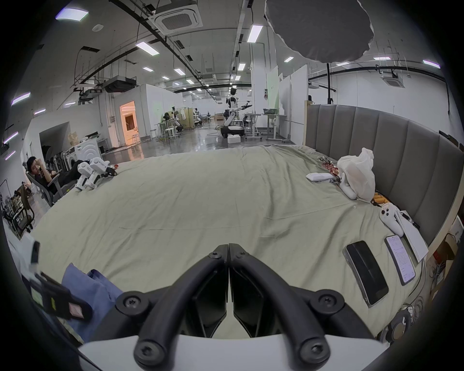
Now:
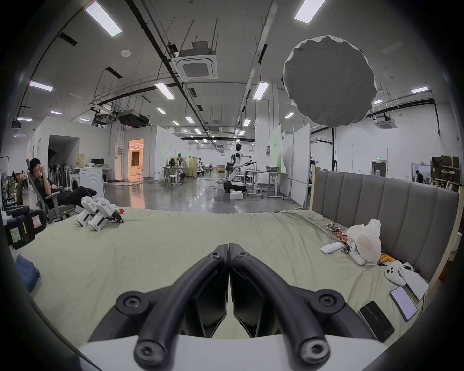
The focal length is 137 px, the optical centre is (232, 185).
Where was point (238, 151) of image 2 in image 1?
[233, 95]
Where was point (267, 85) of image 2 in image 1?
[260, 28]
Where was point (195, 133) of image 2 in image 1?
[187, 84]
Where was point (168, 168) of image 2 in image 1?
[164, 123]
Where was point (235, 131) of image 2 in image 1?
[230, 77]
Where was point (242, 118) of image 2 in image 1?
[237, 63]
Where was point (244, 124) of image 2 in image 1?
[239, 68]
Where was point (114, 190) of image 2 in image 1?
[113, 157]
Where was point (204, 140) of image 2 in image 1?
[199, 89]
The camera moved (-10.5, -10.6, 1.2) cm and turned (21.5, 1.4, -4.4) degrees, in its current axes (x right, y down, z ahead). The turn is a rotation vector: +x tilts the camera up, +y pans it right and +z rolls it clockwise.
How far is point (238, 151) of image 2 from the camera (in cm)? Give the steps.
In image 1: (233, 95)
Lens distortion: too large to triangulate
Estimated depth: about 421.1 cm
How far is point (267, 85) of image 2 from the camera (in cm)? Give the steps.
In image 1: (260, 28)
Lens distortion: too large to triangulate
Estimated depth: about 338.3 cm
